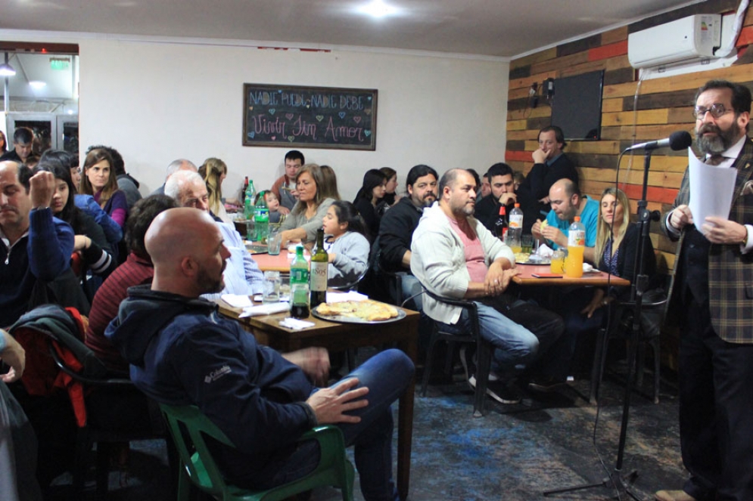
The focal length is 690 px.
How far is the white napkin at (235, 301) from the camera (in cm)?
271.5
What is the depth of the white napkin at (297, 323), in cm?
240.4
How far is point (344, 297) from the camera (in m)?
2.839
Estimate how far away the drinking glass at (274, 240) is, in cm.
432.0
